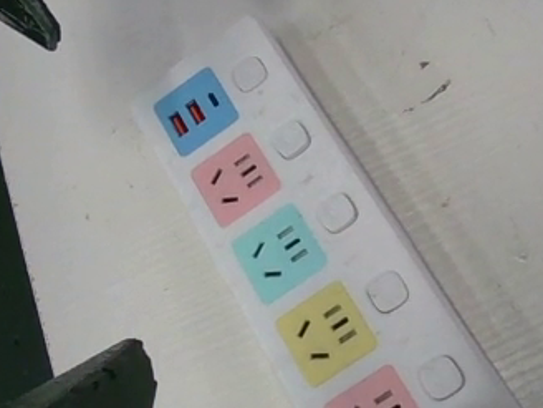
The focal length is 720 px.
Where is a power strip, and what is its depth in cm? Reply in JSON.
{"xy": [381, 364], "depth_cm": 28.7}
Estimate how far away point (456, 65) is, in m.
0.341
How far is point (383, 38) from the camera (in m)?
0.354
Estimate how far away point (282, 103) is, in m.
0.326
